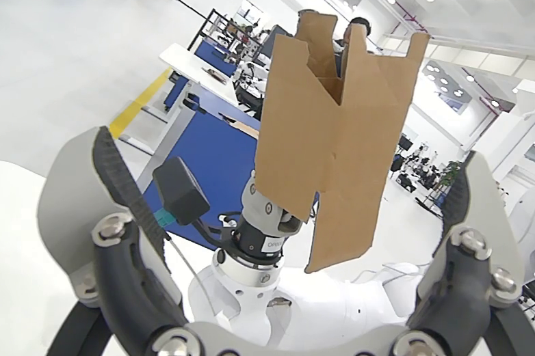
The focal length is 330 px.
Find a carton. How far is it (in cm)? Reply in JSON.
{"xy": [331, 130], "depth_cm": 25.1}
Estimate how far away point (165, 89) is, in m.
3.656
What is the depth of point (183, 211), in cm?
27.9
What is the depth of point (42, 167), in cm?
158.2
